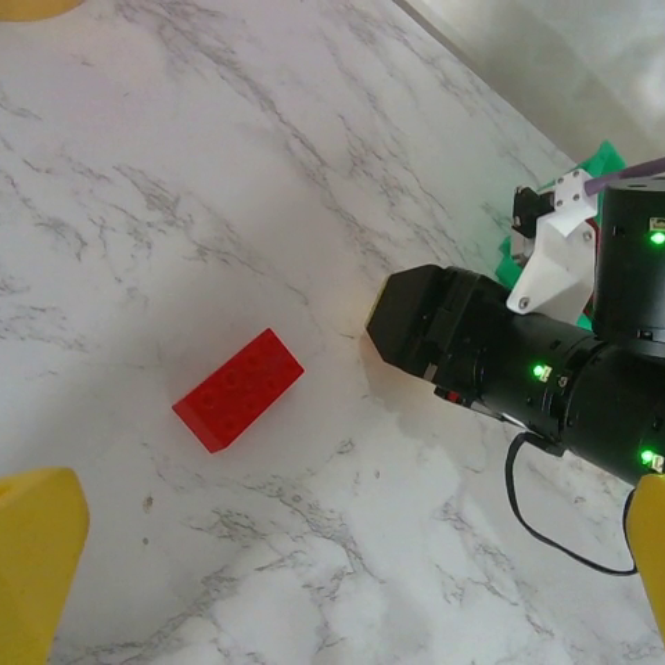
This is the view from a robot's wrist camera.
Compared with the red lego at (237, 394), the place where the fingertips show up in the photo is lower.
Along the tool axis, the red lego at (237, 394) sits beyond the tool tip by 6 inches.
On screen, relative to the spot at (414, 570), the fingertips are higher.
